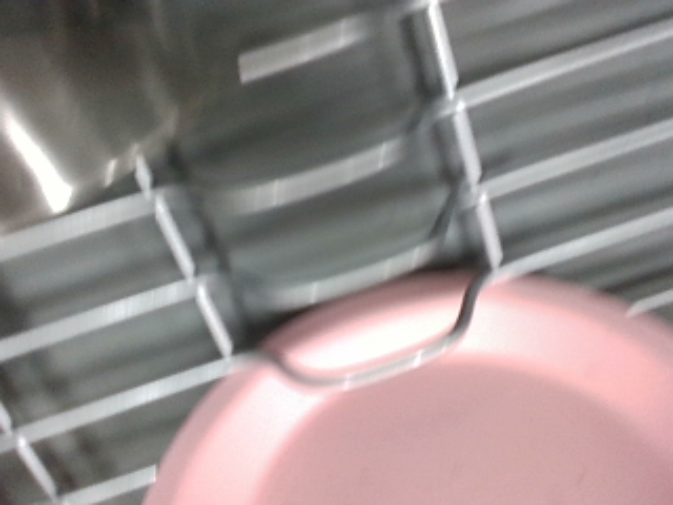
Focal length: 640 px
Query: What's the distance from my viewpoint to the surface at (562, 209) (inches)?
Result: 8.6 inches
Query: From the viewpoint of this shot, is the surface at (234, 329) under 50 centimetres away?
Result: yes
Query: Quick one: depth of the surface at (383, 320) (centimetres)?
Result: 20.2 centimetres
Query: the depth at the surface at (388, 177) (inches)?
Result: 8.2 inches
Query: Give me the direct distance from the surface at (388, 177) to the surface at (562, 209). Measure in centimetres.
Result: 6.1 centimetres
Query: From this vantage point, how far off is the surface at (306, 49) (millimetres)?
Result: 192 millimetres
